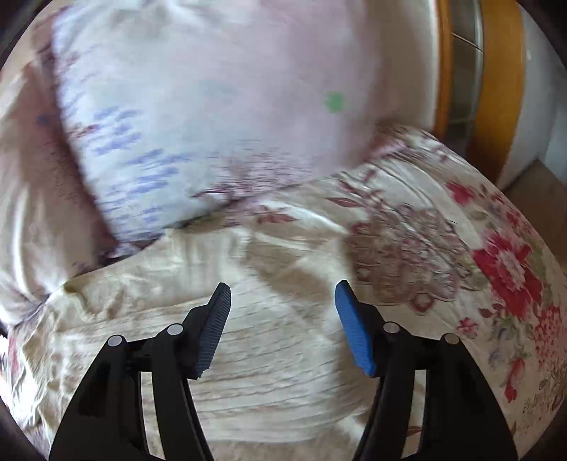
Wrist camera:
Operator: Would you say pixel (325,161) lies more than 100 mm from where the camera is? Reply YES or NO.
Robot: YES
Operator: depth of pixel (304,62)
Roughly is fine.
Robot: It's roughly 131 mm from the lens.
Operator: Can you tell if pixel (122,221) is more than 400 mm away from the camera? Reply YES or NO.
Robot: NO
Operator: Estimate the distance between the camera and pixel (260,303). Roughly is fine.
Robot: About 179 mm.
Operator: Judging by depth only, is pixel (168,134) nearer to the viewer than pixel (201,188)? Reply YES or NO.
Robot: YES
Operator: depth from camera for pixel (168,215)
Roughly is fine.
Robot: Estimated at 199 mm.
Operator: Length of the straight line joining pixel (122,221) and pixel (260,303)? Roughly is fine.
Robot: About 169 mm.
Operator: Calculate the distance from pixel (325,161) to pixel (168,134). Roughly is fine.
Robot: Around 146 mm, point to point.
